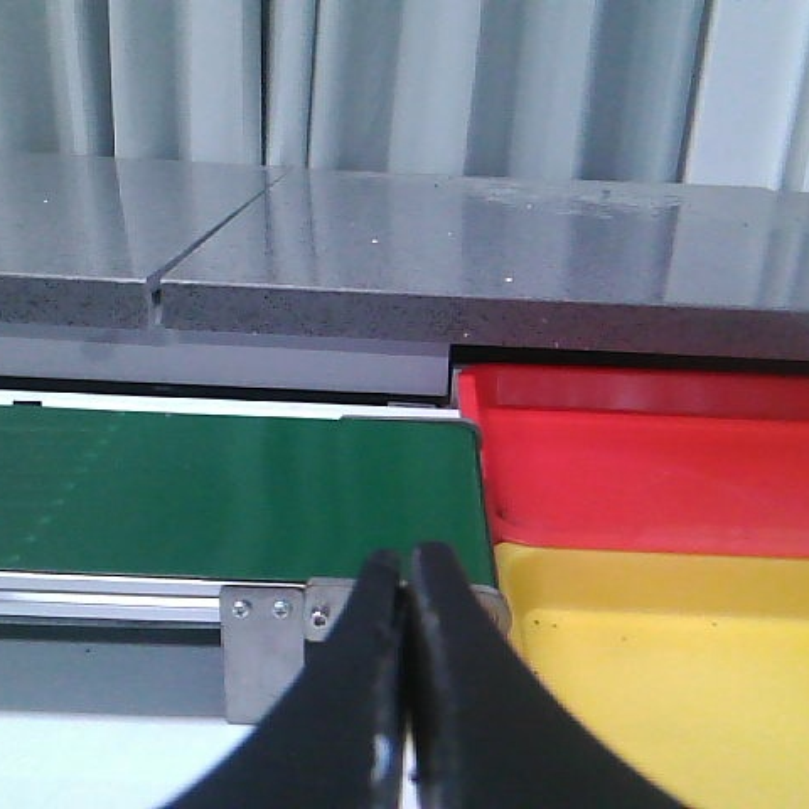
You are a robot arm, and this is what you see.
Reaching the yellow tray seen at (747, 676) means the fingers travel 6 inches to the right, 7 inches down and 8 inches forward.
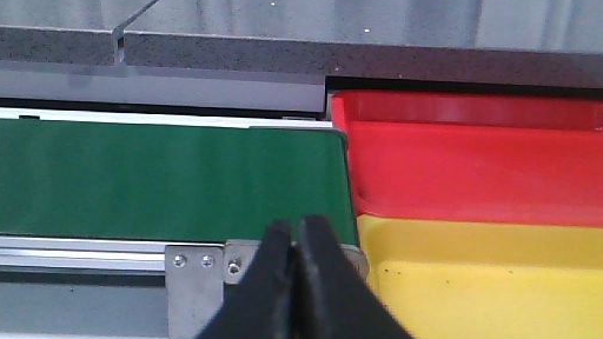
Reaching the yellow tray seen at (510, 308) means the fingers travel 5 inches to the right, 7 inches down and 8 inches forward.
